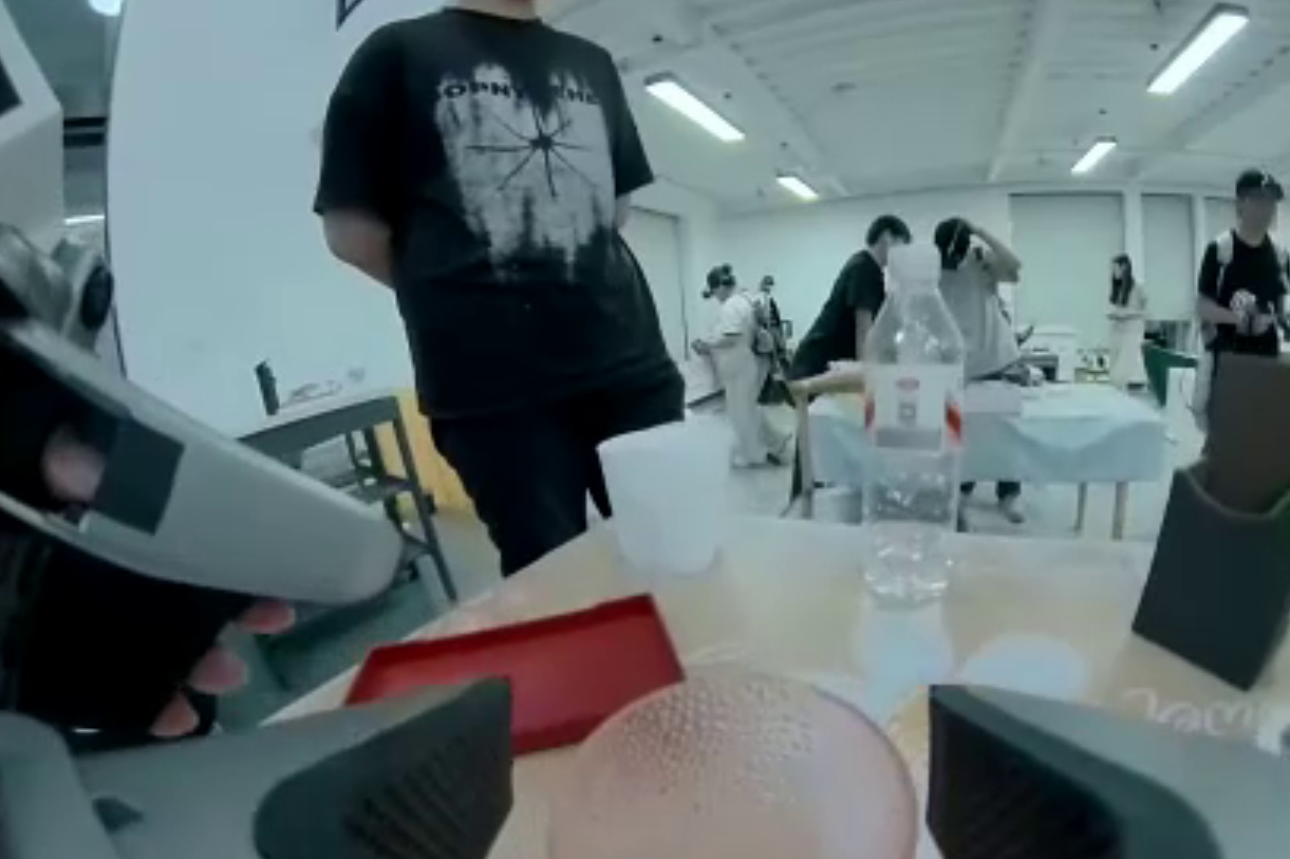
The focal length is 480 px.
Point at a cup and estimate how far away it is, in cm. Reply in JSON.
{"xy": [667, 473], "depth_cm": 36.2}
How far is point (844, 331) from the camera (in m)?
2.056
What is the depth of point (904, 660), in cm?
24.3
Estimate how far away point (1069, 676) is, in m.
0.202
